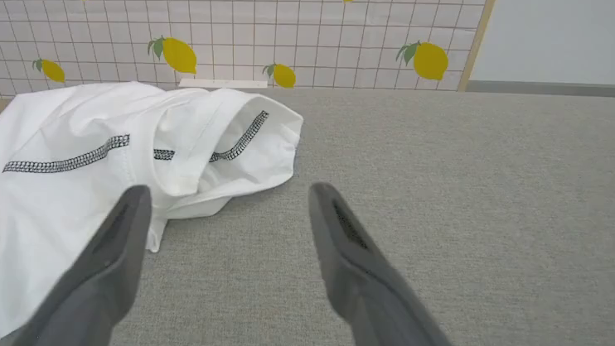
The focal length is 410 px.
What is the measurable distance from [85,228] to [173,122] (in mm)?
87

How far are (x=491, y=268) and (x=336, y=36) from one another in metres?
0.77

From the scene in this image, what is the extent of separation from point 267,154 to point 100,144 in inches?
4.90

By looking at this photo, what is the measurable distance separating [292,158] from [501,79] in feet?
3.66

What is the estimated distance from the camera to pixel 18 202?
8.79 inches

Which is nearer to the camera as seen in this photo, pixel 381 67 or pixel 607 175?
pixel 607 175

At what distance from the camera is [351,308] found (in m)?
0.08

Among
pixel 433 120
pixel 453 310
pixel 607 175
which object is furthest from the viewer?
pixel 433 120

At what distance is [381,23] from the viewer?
94.0 cm

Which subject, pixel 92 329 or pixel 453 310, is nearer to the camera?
pixel 92 329

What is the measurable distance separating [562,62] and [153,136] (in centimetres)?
129.9

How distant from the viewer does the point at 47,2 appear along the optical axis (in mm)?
818

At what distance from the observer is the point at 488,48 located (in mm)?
1190

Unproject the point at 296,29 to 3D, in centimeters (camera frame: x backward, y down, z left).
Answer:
(-92.7, -32.8, 2.6)

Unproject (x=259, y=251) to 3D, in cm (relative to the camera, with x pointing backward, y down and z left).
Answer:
(-26.7, 5.1, 3.1)

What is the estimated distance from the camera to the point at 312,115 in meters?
0.42

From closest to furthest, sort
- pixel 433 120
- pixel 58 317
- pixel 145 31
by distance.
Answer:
pixel 58 317, pixel 433 120, pixel 145 31

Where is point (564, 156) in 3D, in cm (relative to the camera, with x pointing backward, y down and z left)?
(-39.6, -1.4, -21.7)

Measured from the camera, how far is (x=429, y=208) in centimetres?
31.9

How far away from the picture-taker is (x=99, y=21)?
86.0 centimetres

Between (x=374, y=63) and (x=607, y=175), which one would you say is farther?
(x=374, y=63)

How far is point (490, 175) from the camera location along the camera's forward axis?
35.8 centimetres

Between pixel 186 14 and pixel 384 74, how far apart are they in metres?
0.48
